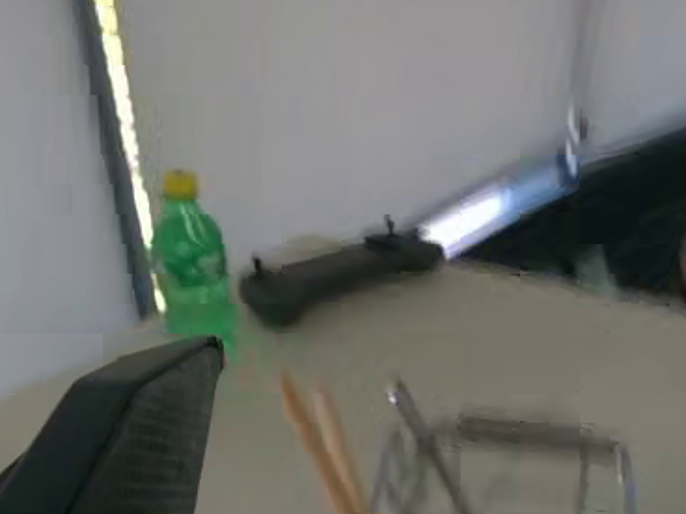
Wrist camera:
Which has the larger distance to the camera, the spot at (84, 427) or the spot at (217, 352)?
spot at (217, 352)

How far away from the viewer does the spot at (191, 459) sit (millimetres)? Leave out the unit.
91

Let me know the depth of the spot at (79, 41). Answer in millimetres. Leave out the unit.
870

Compare the depth of the spot at (178, 226) and the spot at (71, 23); which is closer to the camera?
spot at (178, 226)

Checking: how far is the spot at (68, 157) from my camera right now (millimetres)? Leave out the unit.
884

